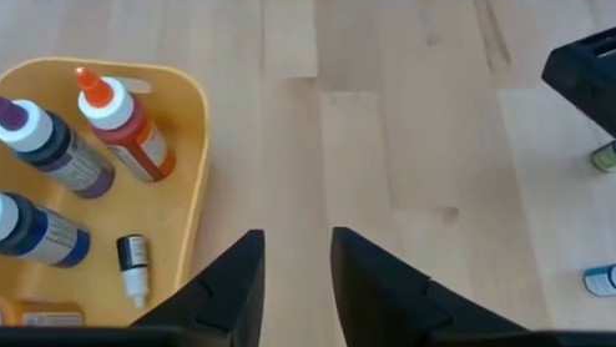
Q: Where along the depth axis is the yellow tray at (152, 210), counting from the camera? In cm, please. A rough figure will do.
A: 30 centimetres.
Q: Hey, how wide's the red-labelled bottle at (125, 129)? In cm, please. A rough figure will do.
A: 3 centimetres.
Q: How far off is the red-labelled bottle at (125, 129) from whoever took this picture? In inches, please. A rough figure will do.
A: 9 inches.
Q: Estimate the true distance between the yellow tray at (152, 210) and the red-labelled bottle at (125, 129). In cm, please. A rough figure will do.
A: 8 centimetres.
